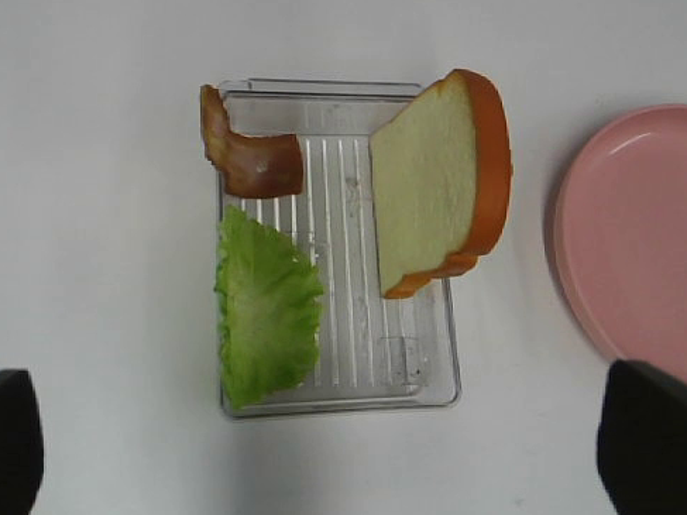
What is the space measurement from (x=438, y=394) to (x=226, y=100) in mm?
222

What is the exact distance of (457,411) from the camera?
17.29 inches

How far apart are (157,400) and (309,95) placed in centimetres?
20.0

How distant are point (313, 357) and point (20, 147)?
0.220 meters

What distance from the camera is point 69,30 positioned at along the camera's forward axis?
44.3cm

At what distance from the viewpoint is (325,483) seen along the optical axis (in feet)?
1.351

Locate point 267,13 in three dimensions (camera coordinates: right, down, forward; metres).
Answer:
(-0.053, -0.169, 0.477)

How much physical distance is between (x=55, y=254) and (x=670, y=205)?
1.353 ft

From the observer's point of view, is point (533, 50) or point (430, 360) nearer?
point (430, 360)

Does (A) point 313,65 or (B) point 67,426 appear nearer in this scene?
(B) point 67,426

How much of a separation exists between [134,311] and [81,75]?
0.157 meters

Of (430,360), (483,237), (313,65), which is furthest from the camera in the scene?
(313,65)

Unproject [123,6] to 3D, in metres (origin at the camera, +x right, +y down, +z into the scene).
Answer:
(-0.146, -0.167, 0.455)

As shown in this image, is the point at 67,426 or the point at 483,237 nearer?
the point at 483,237

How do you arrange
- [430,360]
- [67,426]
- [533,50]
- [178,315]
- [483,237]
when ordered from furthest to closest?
[533,50] → [430,360] → [178,315] → [67,426] → [483,237]

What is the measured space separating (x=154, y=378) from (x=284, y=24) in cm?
25.3

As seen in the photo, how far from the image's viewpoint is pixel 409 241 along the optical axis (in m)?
0.399

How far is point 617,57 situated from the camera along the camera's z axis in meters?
0.528

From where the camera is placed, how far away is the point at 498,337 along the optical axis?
1.497 ft

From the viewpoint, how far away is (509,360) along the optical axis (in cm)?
45.4

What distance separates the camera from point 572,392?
458 mm

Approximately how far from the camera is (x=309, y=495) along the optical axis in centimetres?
40.8

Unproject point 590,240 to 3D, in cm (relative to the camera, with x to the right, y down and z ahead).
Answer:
(16.6, -1.2, 47.8)
